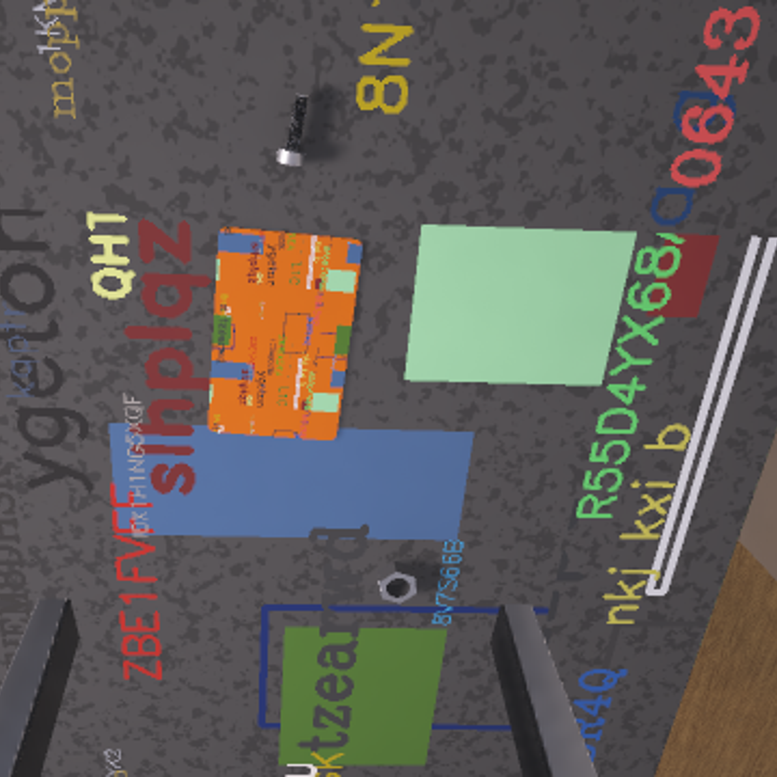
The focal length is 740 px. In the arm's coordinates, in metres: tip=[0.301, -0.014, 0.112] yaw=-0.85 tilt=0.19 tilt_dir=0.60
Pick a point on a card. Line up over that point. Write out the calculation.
Card: pixel (281, 333)
Going straight down, the gripper lands at: (281, 316)
Error right in the picture ≈ 0.000 m
Error up in the picture ≈ -0.006 m
Picture right, in the arm's axes = (cos(yaw), sin(yaw)) = (cos(-0.85), sin(-0.85)) = (0.660, -0.751)
Picture up, in the arm's axes = (-sin(yaw), cos(yaw)) = (0.751, 0.660)
Move = error right · picture right + error up · picture up = 0.000 · (0.660, -0.751) + (-0.006) · (0.751, 0.660) = (-0.005, -0.004) m
Goal = tip + move = (0.301, -0.014) + (-0.005, -0.004) = (0.296, -0.018) m
Distance to move = √((-0.005)² + (-0.004)²) = 0.006 m
Lined up before moving (within 0.02 m)? 0.006 < 0.02, so yes
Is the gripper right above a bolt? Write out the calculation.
Bolt: pixel (294, 134)
Going straight down, the gripper lands at: (281, 316)
Error right in the picture ≈ 0.004 m
Error up in the picture ≈ 0.068 m
Picture right, in the arm's axes = (cos(yaw), sin(yaw)) = (cos(-0.85), sin(-0.85)) = (0.660, -0.751)
Picture up, in the arm's axes = (-sin(yaw), cos(yaw)) = (0.751, 0.660)
Move = error right · picture right + error up · picture up = 0.004 · (0.660, -0.751) + 0.068 · (0.751, 0.660) = (0.054, 0.042) m
Goal = tip + move = (0.301, -0.014) + (0.054, 0.042) = (0.355, 0.028) m
Distance to move = √(0.054² + 0.042²) = 0.068 m
Lined up (within 0.02 m)? 0.068 ≥ 0.02, so no
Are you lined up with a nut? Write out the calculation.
Nut: pixel (396, 590)
Going straight down, the gripper lands at: (281, 316)
Error right in the picture ≈ 0.053 m
Error up in the picture ≈ -0.132 m
Picture right, in the arm's axes = (cos(yaw), sin(yaw)) = (cos(-0.85), sin(-0.85)) = (0.660, -0.751)
Picture up, in the arm's axes = (-sin(yaw), cos(yaw)) = (0.751, 0.660)
Move = error right · picture right + error up · picture up = 0.053 · (0.660, -0.751) + (-0.132) · (0.751, 0.660) = (-0.064, -0.127) m
Goal = tip + move = (0.301, -0.014) + (-0.064, -0.127) = (0.237, -0.141) m
Distance to move = √((-0.064)² + (-0.127)²) = 0.142 m
Lined up (within 0.02 m)? 0.142 ≥ 0.02, so no
